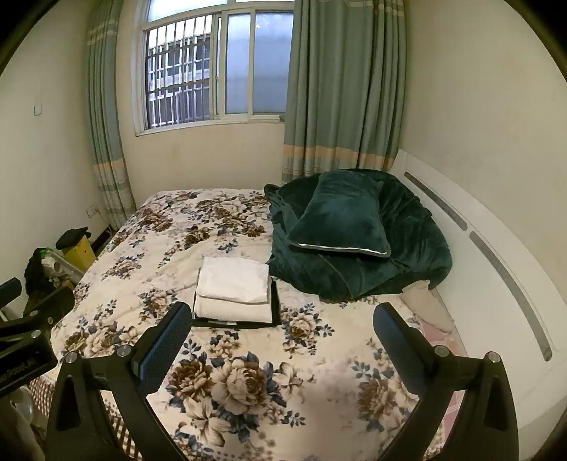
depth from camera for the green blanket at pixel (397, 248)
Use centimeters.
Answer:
Estimated at 67.5 cm.
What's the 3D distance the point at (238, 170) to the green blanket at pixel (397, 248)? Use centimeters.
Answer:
That's roughly 118.4 cm.
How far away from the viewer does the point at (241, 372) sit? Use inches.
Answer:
It's about 19.2 in away.
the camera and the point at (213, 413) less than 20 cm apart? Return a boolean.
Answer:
false
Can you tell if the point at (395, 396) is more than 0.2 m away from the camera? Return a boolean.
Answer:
true
